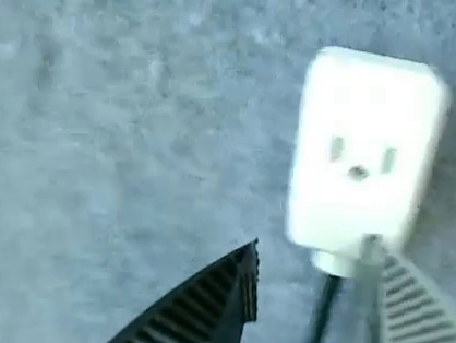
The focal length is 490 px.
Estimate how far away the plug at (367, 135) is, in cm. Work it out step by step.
Actual span ≈ 5.4 cm
Opposite edges: (336, 274), (385, 56)
Span in the image = √((385 − 336)² + (274 − 56)²) = 223 px
Depth = focal length × actual span / span in the image = 490 × 5.4 / 223 = 11.9 cm
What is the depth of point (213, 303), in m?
0.106
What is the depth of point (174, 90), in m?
0.138
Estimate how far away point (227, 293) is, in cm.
11.0
